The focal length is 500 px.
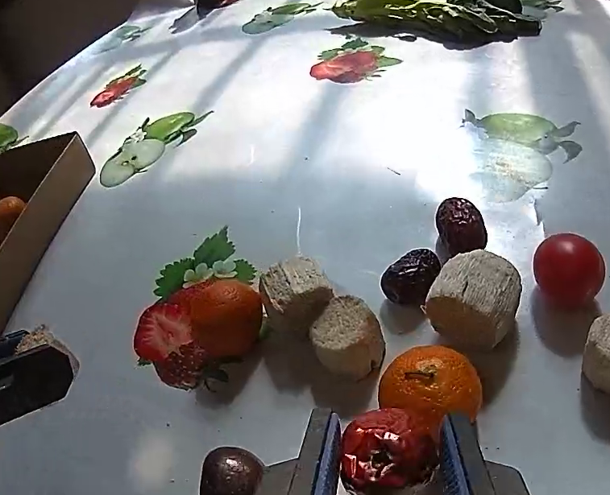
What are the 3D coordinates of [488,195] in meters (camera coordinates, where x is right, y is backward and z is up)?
(0.094, -0.244, 0.028)

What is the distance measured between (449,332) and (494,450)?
1.91 inches

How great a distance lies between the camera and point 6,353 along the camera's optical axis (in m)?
0.145

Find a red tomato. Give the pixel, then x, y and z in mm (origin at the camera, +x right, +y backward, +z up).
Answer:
(568, 270), at (102, -174, -7)

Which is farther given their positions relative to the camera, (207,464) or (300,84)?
(300,84)

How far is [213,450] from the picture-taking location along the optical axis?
166 millimetres

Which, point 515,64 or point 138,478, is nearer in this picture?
point 138,478

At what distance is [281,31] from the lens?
1.584 feet

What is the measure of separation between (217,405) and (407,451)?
11.5cm

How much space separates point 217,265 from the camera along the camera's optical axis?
0.257 m

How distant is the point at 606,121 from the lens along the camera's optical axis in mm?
268

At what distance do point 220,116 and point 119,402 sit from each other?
23.7cm

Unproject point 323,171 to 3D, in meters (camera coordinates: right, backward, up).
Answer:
(0.010, -0.290, 0.045)

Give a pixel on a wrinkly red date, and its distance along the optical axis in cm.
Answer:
[389,458], 10.2 cm

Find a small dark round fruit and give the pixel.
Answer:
(230, 476)

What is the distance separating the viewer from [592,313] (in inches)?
7.11

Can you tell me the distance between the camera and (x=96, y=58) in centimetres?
60.3

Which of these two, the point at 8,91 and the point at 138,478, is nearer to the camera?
the point at 138,478

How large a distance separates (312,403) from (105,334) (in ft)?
0.408

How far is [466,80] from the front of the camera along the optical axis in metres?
0.332
